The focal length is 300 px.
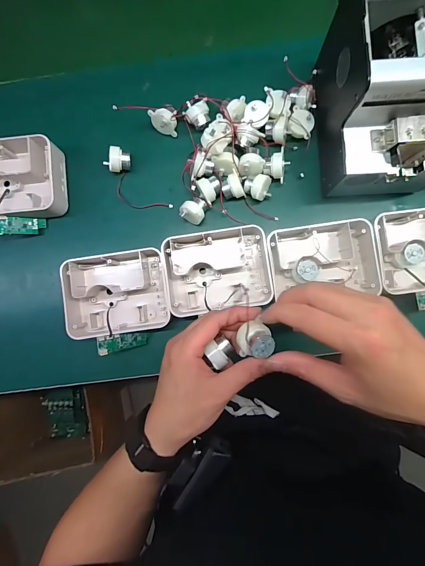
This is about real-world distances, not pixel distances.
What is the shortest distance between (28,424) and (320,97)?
3.843 ft

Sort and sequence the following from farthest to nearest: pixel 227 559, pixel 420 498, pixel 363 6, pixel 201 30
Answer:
pixel 201 30
pixel 227 559
pixel 420 498
pixel 363 6

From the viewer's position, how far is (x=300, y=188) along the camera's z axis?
1.304 feet

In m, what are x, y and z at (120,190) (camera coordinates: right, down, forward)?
(-0.128, -0.128, 0.411)

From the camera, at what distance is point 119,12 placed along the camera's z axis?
0.646 meters

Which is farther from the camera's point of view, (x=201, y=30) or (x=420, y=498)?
(x=201, y=30)

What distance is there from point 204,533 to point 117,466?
0.690ft

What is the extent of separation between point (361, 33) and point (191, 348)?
0.327 m

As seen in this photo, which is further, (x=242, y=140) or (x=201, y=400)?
(x=242, y=140)

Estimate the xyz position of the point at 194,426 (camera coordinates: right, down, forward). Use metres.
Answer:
(-0.016, 0.127, 0.271)

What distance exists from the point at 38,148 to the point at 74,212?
0.287 ft

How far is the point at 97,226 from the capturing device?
0.417 metres

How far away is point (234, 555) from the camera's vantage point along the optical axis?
0.425 metres

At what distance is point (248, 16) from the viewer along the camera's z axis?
720 mm

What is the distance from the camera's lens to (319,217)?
39.9 centimetres

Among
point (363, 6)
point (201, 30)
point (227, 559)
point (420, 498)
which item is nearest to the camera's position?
point (363, 6)

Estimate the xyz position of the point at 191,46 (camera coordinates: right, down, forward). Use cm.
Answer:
(-5.4, -60.6, 74.0)

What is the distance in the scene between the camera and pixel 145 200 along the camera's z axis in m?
0.416

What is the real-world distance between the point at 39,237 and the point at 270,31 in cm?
78.2

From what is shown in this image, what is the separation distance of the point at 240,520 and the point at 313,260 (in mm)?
387

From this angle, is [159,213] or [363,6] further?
[159,213]

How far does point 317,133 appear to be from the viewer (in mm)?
390

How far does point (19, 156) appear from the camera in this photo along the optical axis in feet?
1.354
